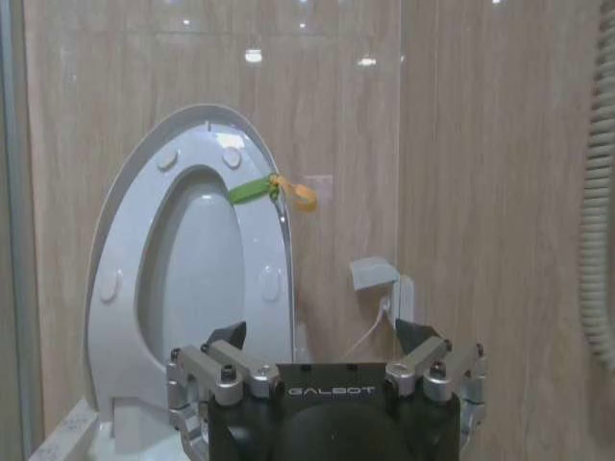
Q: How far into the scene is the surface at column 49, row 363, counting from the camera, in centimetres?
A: 91.7cm, roughly.
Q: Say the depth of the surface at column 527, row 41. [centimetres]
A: About 39.8cm.
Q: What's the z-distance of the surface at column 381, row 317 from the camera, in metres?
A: I'd say 0.913m.
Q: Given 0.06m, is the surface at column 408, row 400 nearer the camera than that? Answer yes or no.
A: No.
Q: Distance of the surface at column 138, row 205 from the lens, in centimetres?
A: It's roughly 59.3cm from the lens.
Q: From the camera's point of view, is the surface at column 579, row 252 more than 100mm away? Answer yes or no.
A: Yes.
